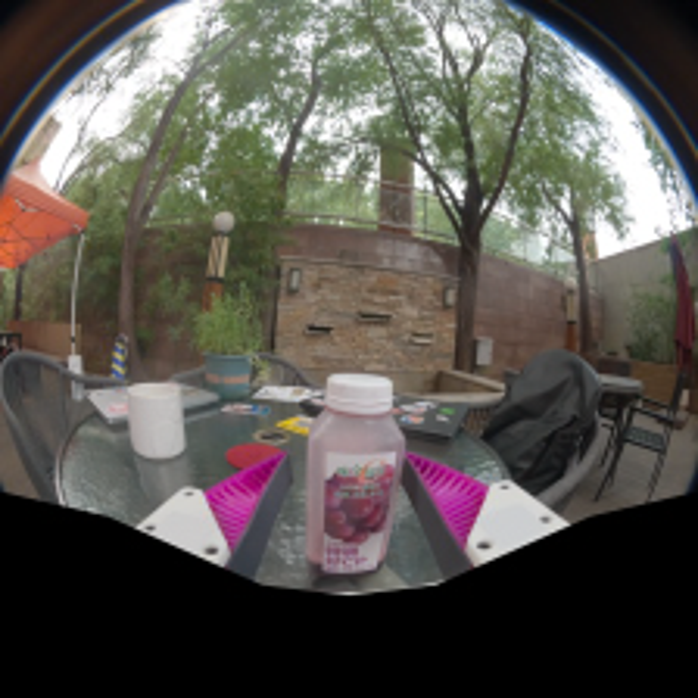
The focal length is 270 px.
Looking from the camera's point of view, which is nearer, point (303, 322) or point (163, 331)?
point (163, 331)

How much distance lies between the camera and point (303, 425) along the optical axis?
0.523 metres

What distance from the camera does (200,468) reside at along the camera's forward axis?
0.949ft

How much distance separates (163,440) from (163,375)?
274.5 centimetres

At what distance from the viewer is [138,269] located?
7.099 feet

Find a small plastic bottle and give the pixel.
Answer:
(353, 475)

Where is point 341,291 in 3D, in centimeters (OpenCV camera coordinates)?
(-11.3, -66.7, 319.3)

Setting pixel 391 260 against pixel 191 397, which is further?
pixel 391 260

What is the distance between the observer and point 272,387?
0.839 meters

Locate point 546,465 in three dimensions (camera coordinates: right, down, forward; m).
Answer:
(0.396, 0.239, 0.399)

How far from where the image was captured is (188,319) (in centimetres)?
241.5

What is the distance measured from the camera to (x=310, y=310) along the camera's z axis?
3133 millimetres

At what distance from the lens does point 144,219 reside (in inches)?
81.59

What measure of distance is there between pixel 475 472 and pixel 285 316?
2.944 metres

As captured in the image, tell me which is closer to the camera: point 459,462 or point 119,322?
point 459,462

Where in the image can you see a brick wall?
[369, 306]

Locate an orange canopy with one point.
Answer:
(32, 219)

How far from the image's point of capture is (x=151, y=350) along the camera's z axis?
7.641ft

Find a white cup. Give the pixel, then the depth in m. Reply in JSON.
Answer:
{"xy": [157, 419], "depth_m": 0.281}

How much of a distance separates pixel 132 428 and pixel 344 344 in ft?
9.933

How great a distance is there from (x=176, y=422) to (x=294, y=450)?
18.7 centimetres
